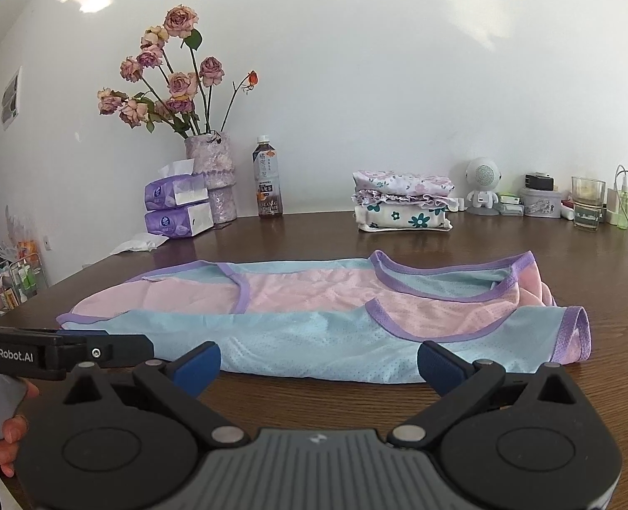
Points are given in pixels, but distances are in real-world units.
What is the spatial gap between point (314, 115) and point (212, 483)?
0.804m

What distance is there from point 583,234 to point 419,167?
1.380ft

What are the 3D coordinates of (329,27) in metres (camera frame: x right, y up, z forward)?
(0.038, 0.596, 0.650)

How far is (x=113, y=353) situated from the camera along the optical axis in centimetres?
13.8

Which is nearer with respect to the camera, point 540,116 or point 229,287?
point 229,287

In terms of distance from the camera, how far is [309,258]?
44.2 centimetres

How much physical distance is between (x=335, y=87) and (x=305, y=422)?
2.477 ft

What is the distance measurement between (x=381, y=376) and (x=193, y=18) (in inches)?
27.92

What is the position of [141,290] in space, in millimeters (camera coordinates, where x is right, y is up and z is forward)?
(-230, -45, 367)

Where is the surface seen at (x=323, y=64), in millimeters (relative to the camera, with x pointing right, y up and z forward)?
(21, 488, 690)

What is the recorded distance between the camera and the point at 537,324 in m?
0.174

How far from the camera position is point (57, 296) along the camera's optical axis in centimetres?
39.6

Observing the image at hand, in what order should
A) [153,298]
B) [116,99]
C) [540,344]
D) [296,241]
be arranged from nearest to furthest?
[540,344]
[153,298]
[296,241]
[116,99]

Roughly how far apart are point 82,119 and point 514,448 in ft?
4.928

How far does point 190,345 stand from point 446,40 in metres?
0.829

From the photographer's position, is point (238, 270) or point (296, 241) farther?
point (296, 241)

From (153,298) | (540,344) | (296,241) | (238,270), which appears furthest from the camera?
(296,241)

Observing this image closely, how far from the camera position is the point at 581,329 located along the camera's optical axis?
0.151 m

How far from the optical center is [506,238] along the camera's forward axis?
452mm

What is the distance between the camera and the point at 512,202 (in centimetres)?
61.0

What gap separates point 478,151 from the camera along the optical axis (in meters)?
0.660

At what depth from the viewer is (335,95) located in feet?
2.330

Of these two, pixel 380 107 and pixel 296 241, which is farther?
pixel 380 107
